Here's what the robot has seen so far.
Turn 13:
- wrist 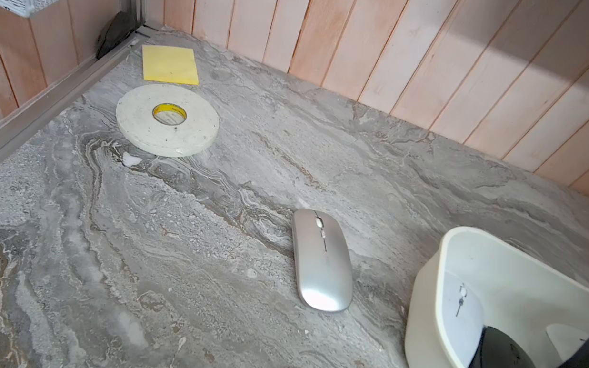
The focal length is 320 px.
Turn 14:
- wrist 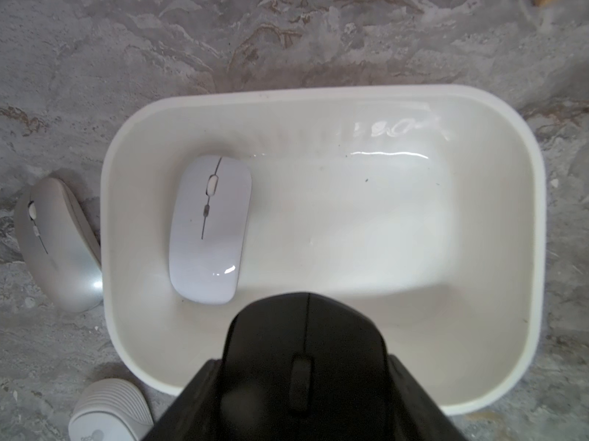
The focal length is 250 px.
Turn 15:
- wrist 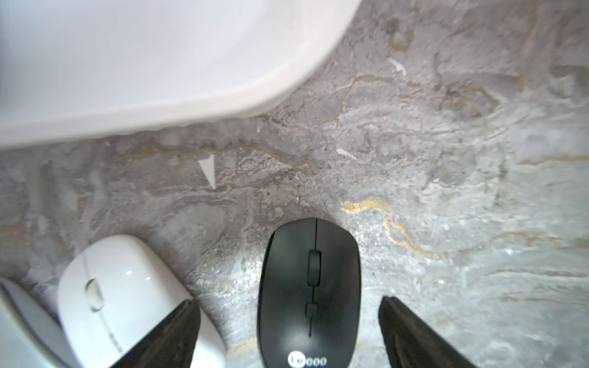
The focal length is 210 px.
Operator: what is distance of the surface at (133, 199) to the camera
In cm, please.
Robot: That's 12.6 centimetres.
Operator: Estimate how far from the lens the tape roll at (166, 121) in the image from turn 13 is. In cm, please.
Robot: 39.0 centimetres from the camera.
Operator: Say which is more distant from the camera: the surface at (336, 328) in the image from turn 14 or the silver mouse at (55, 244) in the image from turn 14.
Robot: It's the silver mouse at (55, 244) in the image from turn 14.
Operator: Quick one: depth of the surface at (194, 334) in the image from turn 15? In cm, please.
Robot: Estimated at 9.0 centimetres.
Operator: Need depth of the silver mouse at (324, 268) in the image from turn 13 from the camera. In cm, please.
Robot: Its depth is about 29.5 centimetres.
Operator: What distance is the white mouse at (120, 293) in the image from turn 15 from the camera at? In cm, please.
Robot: The depth is 11.5 centimetres.
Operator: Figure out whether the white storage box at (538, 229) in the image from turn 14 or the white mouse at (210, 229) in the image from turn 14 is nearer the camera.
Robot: The white storage box, it seems.
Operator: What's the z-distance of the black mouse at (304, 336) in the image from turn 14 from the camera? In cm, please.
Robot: Somewhere near 8.0 centimetres.
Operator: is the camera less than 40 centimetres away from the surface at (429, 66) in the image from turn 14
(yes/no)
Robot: Yes
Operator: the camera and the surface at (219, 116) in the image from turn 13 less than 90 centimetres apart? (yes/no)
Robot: Yes
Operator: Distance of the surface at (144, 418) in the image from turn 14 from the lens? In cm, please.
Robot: The surface at (144, 418) in the image from turn 14 sits about 21.2 centimetres away.
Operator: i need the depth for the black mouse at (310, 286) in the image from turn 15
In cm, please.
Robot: It's about 11.3 centimetres away.
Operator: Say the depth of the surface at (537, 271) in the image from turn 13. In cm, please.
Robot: 32.8 centimetres, roughly.
